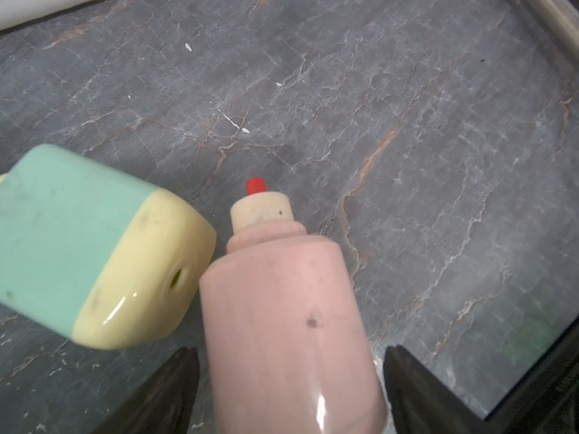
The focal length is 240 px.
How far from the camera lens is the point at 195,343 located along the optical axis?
0.473 ft

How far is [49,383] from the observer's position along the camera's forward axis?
134mm

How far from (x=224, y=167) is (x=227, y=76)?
0.254 ft

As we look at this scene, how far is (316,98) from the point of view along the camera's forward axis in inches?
7.75

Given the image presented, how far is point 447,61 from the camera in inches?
8.50

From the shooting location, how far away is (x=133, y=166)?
6.77 inches

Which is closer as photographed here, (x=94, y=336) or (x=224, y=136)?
(x=94, y=336)

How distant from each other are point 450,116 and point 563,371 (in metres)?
0.178

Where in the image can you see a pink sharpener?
(283,301)

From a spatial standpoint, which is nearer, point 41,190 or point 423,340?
point 41,190

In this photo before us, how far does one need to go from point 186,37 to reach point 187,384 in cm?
23.8

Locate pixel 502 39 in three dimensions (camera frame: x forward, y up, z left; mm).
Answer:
(227, 156, -199)

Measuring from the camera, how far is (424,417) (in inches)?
2.88

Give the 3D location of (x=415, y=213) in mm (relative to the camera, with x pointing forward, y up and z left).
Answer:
(175, 2, -90)

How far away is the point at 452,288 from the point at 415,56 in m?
0.186

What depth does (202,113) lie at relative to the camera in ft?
0.614

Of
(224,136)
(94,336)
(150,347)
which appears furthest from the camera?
(224,136)

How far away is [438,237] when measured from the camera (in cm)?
17.1
